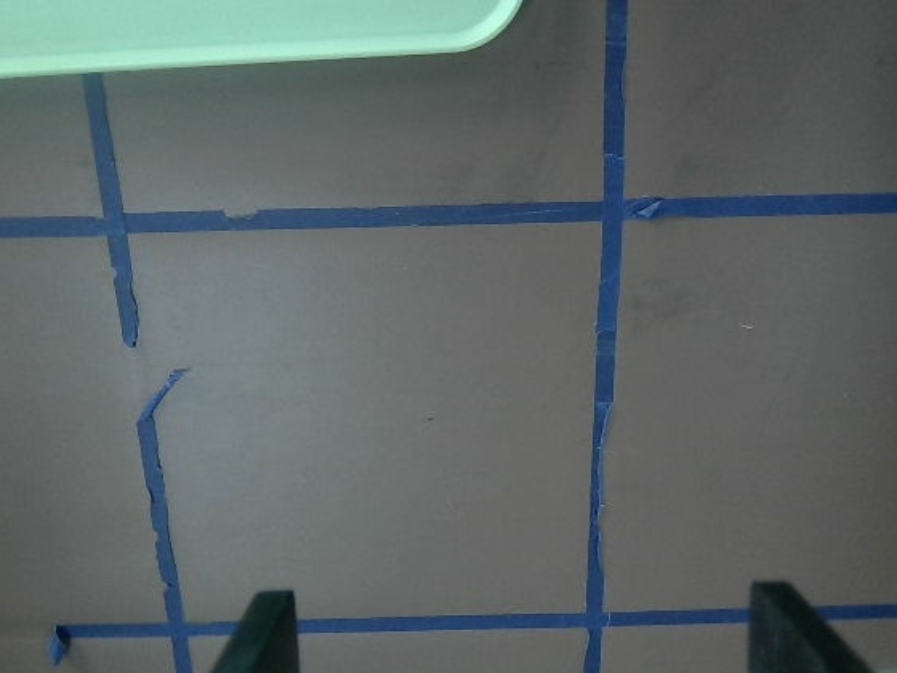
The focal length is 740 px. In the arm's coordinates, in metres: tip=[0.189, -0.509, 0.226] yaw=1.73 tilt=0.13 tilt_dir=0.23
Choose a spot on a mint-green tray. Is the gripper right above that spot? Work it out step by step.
Mint-green tray: at (52, 12)
Spot straight below the gripper: (484, 343)
Gap right in the image ≈ -0.193 m
Gap up in the image ≈ 0.164 m
Image right, in the arm's axes = (cos(yaw), sin(yaw)) = (cos(1.73), sin(1.73)) = (-0.159, 0.987)
Image up, in the arm's axes = (-sin(yaw), cos(yaw)) = (-0.987, -0.159)
Move = gap right × image right + gap up × image up = -0.193 × (-0.159, 0.987) + 0.164 × (-0.987, -0.159) = (-0.131, -0.217) m
New position = tip + move = (0.189, -0.509) + (-0.131, -0.217) = (0.058, -0.726) m
Length of the move = √((-0.131)² + (-0.217)²) = 0.253 m
Lined up (within 0.02 m)? 0.253 ≥ 0.02, so no
